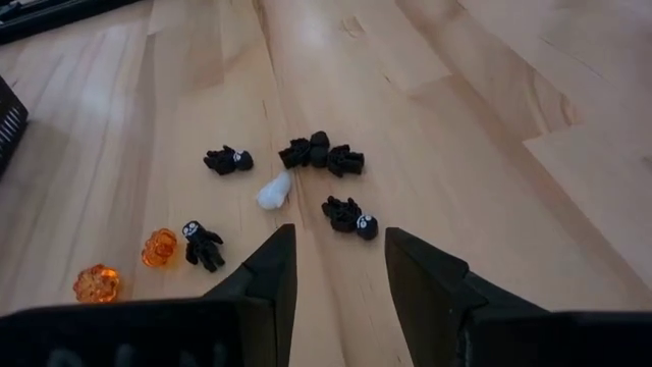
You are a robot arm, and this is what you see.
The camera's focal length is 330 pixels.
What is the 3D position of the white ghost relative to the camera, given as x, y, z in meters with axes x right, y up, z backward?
(-0.034, -0.004, -0.198)
